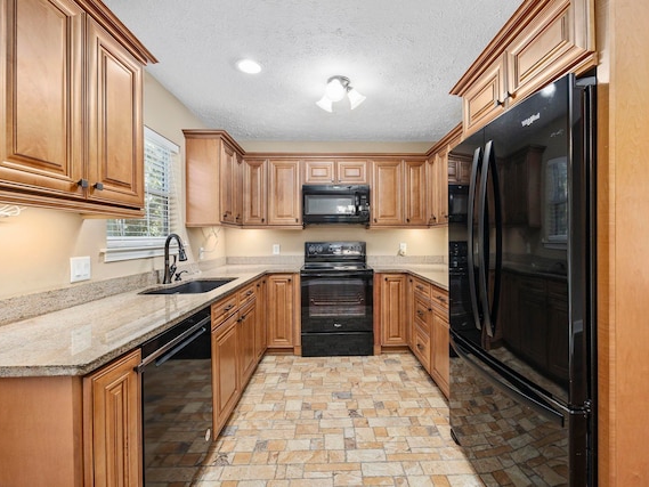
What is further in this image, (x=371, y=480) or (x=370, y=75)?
(x=370, y=75)

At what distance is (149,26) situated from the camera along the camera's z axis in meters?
1.78

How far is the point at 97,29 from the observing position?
1267 millimetres

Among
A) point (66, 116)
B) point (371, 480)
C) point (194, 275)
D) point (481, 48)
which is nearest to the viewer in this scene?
point (66, 116)

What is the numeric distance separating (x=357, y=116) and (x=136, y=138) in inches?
85.9

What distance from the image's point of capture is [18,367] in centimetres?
82

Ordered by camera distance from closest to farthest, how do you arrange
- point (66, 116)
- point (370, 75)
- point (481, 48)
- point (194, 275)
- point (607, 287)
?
point (607, 287) < point (66, 116) < point (481, 48) < point (370, 75) < point (194, 275)

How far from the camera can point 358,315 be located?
127 inches

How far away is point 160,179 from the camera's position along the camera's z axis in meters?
2.58

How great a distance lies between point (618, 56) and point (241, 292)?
2346mm

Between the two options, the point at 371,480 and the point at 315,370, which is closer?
the point at 371,480

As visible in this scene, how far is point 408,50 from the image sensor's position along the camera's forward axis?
1978mm

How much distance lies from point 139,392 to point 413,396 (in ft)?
6.69

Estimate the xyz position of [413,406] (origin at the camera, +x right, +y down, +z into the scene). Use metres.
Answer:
(0.68, 1.24, 2.25)

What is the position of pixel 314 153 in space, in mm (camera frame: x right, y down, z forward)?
(-120, -1072, 3558)

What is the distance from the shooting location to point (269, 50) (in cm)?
198

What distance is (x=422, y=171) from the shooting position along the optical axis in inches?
139

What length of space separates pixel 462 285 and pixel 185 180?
253cm

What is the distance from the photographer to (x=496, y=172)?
4.22 feet

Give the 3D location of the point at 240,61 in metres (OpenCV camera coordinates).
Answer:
(-0.59, -1.28, 2.10)

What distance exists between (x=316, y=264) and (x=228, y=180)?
141cm

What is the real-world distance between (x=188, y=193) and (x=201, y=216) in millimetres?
251

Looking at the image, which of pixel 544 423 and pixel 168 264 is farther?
pixel 168 264
